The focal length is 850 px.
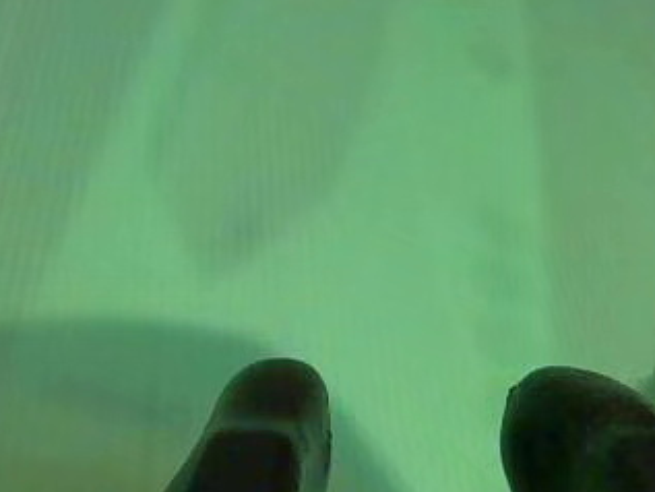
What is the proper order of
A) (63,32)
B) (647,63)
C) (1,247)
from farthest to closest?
(647,63)
(63,32)
(1,247)

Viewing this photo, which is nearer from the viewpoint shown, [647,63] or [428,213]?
[428,213]

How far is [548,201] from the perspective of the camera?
262 millimetres

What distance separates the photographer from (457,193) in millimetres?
251

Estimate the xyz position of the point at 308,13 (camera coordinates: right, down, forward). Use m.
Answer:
(-0.006, -0.078, 0.291)

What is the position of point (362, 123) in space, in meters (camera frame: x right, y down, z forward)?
(0.011, -0.037, 0.260)

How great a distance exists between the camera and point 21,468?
15.6 cm

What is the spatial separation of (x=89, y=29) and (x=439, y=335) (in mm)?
134

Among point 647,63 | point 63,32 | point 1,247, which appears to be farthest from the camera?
point 647,63

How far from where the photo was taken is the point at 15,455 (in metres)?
0.158

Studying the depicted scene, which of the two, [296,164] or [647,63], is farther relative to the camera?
[647,63]

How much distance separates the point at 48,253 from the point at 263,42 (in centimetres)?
11.1

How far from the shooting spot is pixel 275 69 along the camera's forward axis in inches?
10.42

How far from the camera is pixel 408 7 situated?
315mm

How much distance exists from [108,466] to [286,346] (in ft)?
0.166

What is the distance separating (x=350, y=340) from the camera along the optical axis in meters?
0.201

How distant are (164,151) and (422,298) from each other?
78 mm

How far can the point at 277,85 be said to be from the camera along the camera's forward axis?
0.259m

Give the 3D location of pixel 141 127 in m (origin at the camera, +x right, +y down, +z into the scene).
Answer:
(-0.049, -0.031, 0.229)

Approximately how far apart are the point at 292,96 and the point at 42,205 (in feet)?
0.288

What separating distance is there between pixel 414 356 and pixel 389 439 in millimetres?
26

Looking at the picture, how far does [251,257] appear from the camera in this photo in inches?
8.23

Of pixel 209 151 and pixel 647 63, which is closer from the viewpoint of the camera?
pixel 209 151
